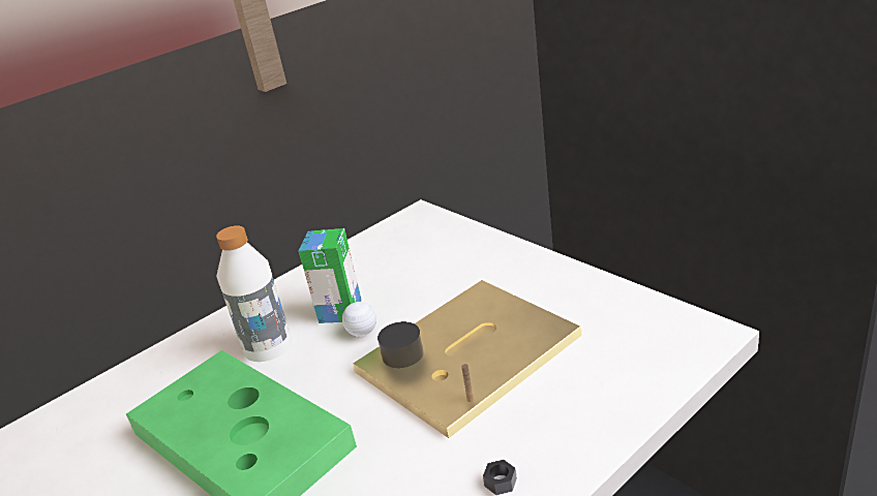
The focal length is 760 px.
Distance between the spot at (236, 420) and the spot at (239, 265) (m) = 0.165
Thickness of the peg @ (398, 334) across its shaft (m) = 0.046
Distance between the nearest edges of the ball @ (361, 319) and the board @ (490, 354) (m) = 0.031
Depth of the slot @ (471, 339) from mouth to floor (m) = 0.004
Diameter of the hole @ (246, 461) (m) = 0.020
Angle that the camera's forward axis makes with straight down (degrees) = 59
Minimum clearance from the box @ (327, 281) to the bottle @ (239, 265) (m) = 0.037
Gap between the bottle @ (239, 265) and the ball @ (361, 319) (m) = 0.065
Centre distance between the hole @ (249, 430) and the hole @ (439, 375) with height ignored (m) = 0.195
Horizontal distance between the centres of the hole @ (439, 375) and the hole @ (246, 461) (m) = 0.207
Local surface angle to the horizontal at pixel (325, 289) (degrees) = 90
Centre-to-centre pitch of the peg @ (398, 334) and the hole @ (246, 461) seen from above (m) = 0.203
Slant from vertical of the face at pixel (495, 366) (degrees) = 90
